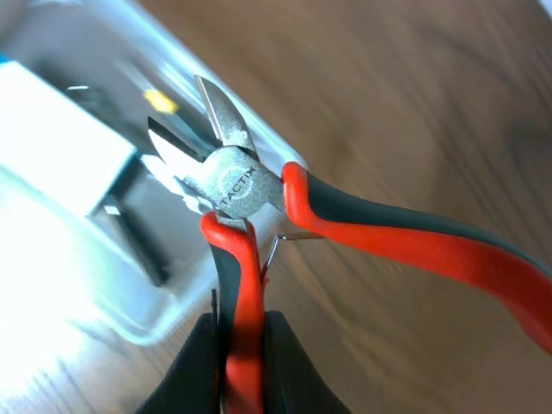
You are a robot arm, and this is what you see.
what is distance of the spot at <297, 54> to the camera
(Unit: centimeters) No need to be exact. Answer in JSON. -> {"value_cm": 37}
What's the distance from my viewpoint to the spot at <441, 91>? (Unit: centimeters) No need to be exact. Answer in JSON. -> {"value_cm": 38}
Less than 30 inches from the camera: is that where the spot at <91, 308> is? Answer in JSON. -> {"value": true}
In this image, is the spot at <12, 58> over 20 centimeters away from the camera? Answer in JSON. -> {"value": true}
